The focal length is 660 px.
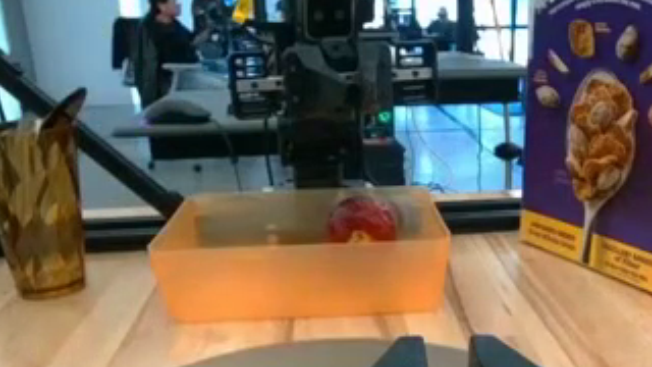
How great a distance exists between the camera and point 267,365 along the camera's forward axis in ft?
1.56

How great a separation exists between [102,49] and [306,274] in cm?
521.8

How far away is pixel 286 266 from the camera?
1.805ft

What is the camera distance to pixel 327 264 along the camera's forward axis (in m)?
0.55

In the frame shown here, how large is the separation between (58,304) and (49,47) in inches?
203.12

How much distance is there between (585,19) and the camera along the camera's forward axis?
24.07 inches

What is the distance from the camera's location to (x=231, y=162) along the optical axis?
4.099 feet

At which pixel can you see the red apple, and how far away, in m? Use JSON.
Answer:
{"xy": [363, 219], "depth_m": 0.642}

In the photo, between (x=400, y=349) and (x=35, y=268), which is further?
(x=35, y=268)

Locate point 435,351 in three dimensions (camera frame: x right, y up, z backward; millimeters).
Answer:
(84, -129, -491)

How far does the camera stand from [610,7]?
0.58 metres

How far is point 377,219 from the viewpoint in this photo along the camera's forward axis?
640 millimetres

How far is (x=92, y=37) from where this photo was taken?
5340mm

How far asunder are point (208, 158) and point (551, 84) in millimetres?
711

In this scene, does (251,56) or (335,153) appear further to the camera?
(335,153)

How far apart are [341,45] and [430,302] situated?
240mm

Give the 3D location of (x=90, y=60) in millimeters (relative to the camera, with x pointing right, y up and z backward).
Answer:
(-1790, 933, -5366)

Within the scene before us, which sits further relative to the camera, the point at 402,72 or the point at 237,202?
the point at 237,202
